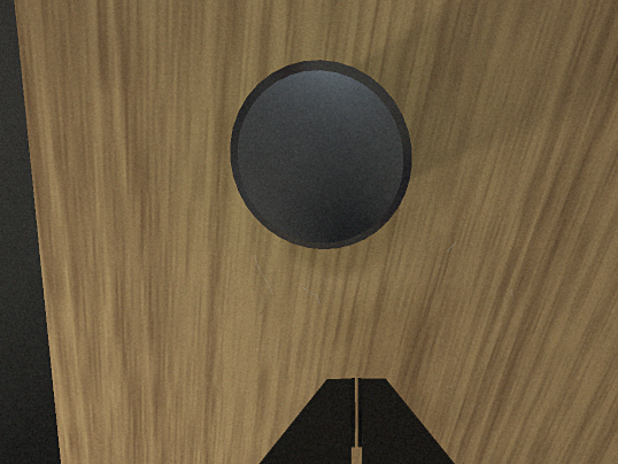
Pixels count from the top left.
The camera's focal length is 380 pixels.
lateral/vertical alignment correction for the can seen at <321, 154>
Give it in centimetres. Answer in a sentence.
=> In the plane normal to the approach direction, the tool must move to align with the can seen at <321, 154> by 1.4 centimetres left and 6.9 centimetres up.
Relative to the gripper, where exactly is the spot at <309, 26>: left/right, above/below, ahead/behind, in centimetres? Answer in a sentence.
=> Measured from the fingertips in the gripper frame, the spot at <309, 26> lies 2.8 centimetres left, 13.6 centimetres up and 17.0 centimetres forward.
Hey, is the spot at <574, 349> within 10 centimetres of your fingertips right now? Answer yes or no.
=> no
Lateral shift needed to align the end effector with the spot at <414, 258>, in centimetres? Answer in a sentence.
=> Lining my fingers up with the spot at <414, 258> takes a sideways move of 4.3 centimetres right.
